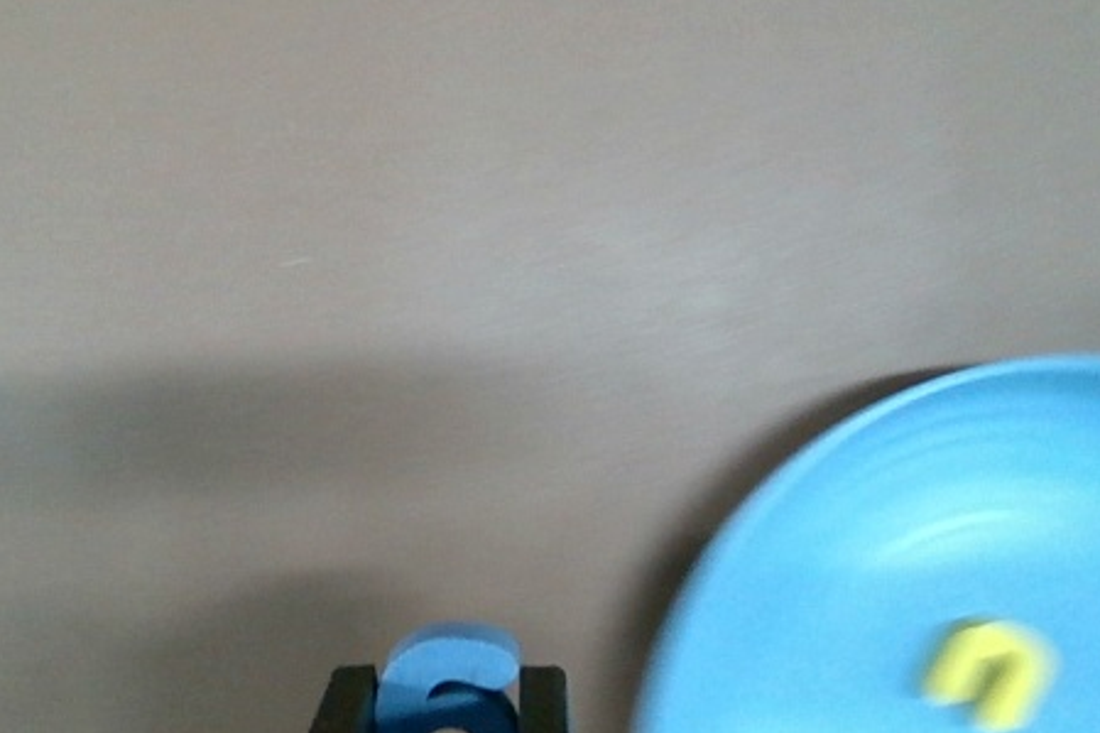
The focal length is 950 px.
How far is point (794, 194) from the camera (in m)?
0.240
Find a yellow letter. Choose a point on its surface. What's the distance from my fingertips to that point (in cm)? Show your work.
Where the fingertips would meet: at (447, 714), depth: about 16.4 cm
Yellow letter: at (983, 675), depth: about 23.1 cm
Forward = object depth - fingertip depth = 23.1 - 16.4 = 6.7 cm
Right of the fingertips: about 12.7 cm
Down from the fingertips: about 1.5 cm
Distance = sqrt(forward^2 + right^2 + down^2) = sqrt(6.7^2 + 12.7^2 + 1.5^2) = 14.4 cm
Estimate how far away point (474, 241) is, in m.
0.237
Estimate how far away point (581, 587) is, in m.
0.238
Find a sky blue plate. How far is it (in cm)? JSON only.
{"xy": [1093, 511], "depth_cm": 23.3}
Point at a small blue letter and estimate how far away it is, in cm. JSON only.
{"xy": [444, 724], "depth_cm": 14.5}
